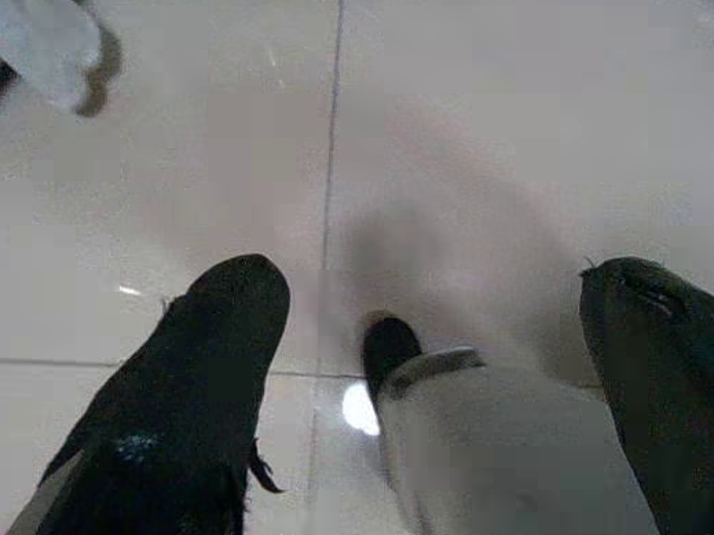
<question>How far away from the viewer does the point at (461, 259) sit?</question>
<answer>About 0.629 meters.</answer>
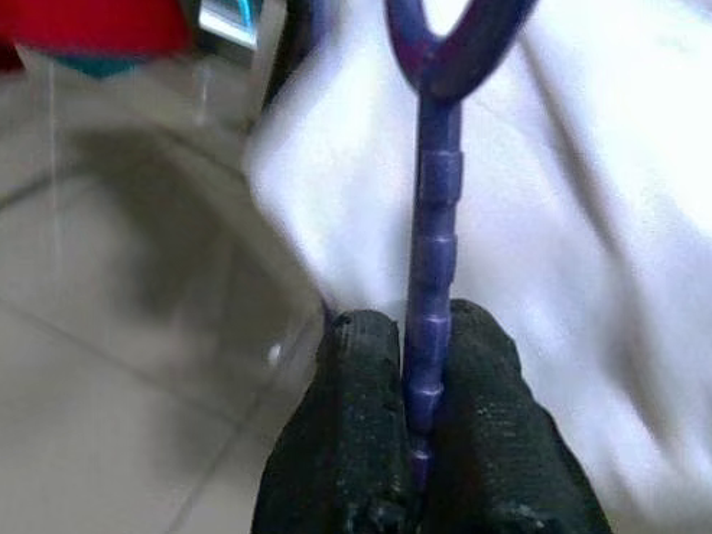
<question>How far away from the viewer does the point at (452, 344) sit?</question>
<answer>About 0.079 meters.</answer>
